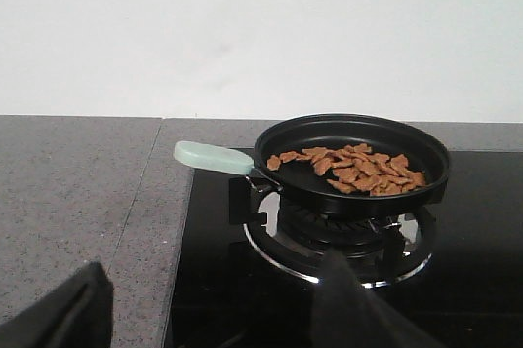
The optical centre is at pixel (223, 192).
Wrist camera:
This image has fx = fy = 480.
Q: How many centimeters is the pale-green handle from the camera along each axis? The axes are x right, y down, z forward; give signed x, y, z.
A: (-2.0, -2.7, 34.9)
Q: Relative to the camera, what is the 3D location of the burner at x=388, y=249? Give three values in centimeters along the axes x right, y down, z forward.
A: (12.9, 4.4, 37.5)
